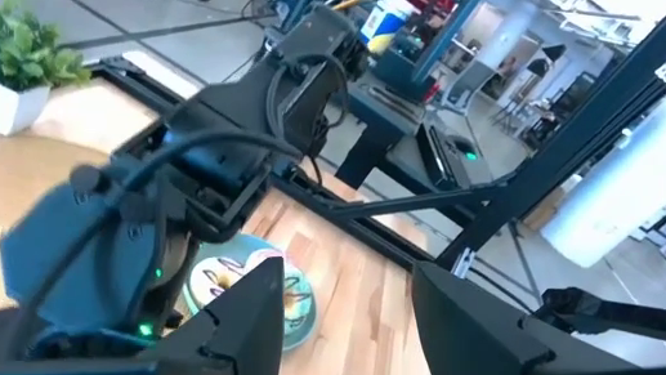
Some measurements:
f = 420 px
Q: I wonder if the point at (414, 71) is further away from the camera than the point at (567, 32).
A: No.
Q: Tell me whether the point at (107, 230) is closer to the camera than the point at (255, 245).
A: Yes.
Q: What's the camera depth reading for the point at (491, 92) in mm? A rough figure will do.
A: It's roughly 3773 millimeters from the lens.
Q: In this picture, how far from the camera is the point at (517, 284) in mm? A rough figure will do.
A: Roughly 2833 millimeters from the viewpoint.
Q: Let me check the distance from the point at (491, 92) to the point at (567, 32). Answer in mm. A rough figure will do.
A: About 703 millimeters.
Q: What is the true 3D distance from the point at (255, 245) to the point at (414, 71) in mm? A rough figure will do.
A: 656 millimeters
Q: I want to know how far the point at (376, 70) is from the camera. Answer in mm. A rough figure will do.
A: Close to 1089 millimeters.
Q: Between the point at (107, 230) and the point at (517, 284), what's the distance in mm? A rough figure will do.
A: Straight line: 3042 millimeters.
